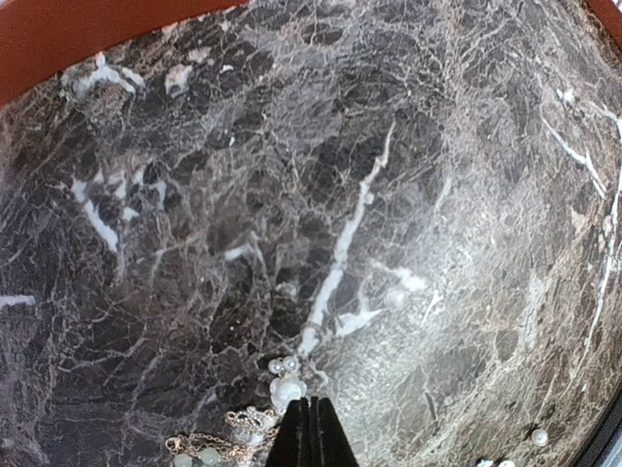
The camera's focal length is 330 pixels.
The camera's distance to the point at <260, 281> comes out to 13.1 cm.
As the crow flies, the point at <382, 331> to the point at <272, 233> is 6.1 cm.
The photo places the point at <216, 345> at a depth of 12.8 cm.
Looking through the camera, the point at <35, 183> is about 12.3 cm away.
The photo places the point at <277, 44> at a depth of 13.6 cm.
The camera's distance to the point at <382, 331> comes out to 13.4 cm.
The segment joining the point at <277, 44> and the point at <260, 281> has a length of 10.6 cm.
